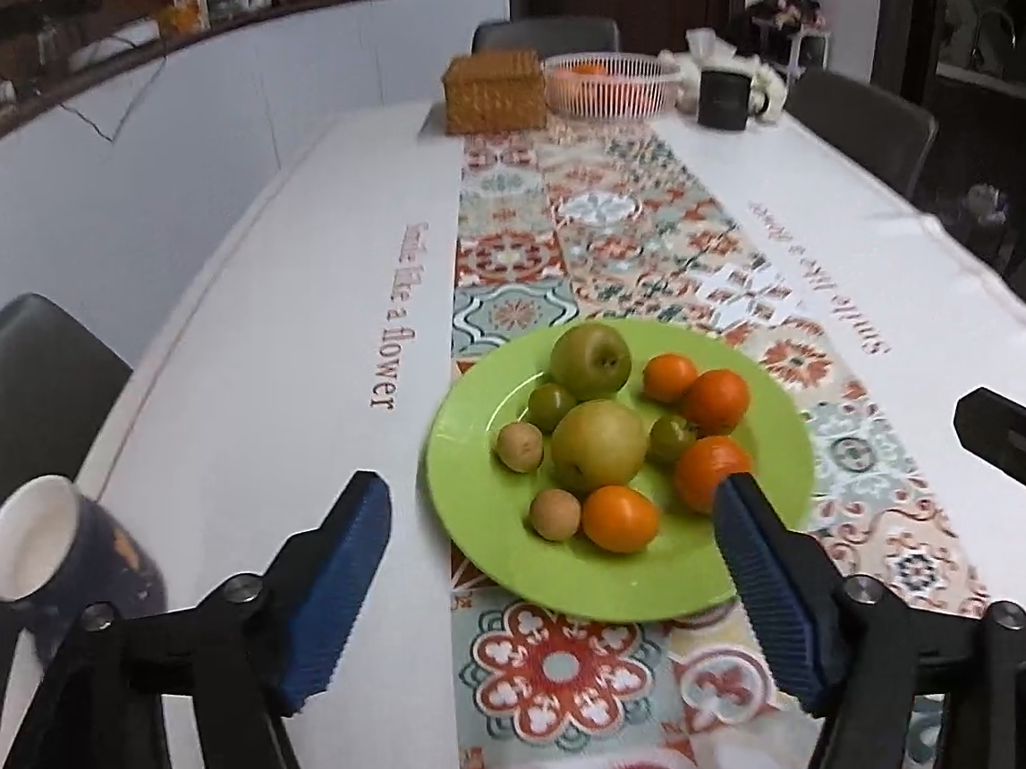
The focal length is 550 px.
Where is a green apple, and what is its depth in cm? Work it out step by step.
Pixel: (590, 361)
Opposite edges: (562, 336), (623, 385)
Apparent size = √((623 - 562)² + (385 - 336)²) = 78 px
True size ≈ 4.7 cm
Distance = focal length × true size / apparent size = 550 × 4.7 / 78 = 33.1 cm
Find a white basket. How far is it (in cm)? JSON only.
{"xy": [635, 87], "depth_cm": 81.1}
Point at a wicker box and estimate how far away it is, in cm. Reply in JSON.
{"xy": [491, 90], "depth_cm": 77.1}
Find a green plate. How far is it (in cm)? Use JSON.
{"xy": [680, 575], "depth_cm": 23.8}
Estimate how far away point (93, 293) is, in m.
0.802
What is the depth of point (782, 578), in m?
0.080
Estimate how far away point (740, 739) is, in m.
0.182
